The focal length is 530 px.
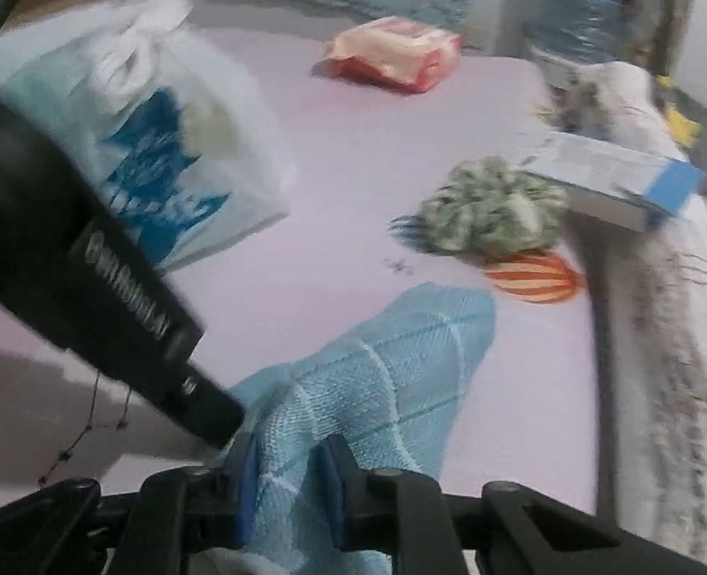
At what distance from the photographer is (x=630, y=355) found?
278 millimetres

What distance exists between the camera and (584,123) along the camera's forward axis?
0.517 meters

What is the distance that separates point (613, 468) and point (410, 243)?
0.206m

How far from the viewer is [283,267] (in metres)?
0.343

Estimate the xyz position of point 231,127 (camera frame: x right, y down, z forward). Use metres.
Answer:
(-0.071, -0.097, 0.308)

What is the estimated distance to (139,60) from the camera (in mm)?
249

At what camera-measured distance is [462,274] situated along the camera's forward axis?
1.149 feet

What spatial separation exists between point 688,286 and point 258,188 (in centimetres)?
27.2

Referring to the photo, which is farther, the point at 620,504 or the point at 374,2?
the point at 374,2

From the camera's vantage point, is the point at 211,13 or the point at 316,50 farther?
the point at 211,13

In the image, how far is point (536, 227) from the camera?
1.101ft

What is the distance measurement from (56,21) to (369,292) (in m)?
0.262

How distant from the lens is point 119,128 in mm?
262

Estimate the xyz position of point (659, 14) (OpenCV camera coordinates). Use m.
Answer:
(0.994, -0.870, 1.334)

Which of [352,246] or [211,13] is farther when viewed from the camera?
[211,13]

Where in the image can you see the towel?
(372,387)

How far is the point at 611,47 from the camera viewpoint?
1.437 m

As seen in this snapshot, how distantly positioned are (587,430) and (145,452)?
22.0 centimetres

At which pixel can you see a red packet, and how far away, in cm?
(393, 53), 58.1 cm
